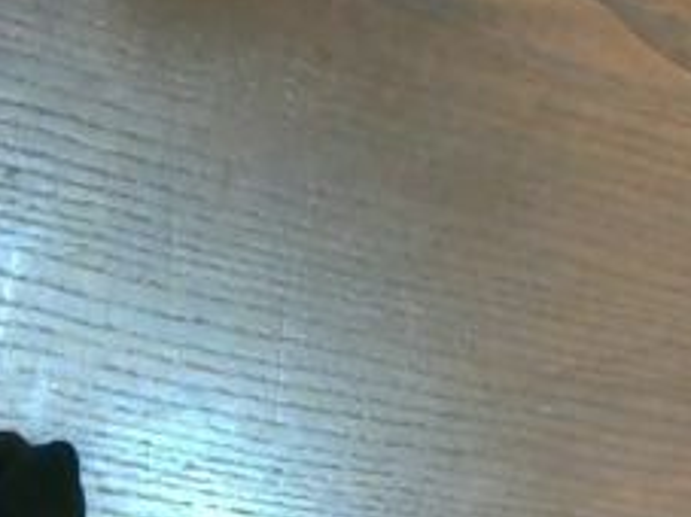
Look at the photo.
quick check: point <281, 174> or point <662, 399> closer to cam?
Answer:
point <281, 174>
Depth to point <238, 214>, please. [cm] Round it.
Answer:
22
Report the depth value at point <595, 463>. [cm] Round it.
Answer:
25
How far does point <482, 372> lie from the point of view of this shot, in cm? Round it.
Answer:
24
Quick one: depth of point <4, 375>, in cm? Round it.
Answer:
22
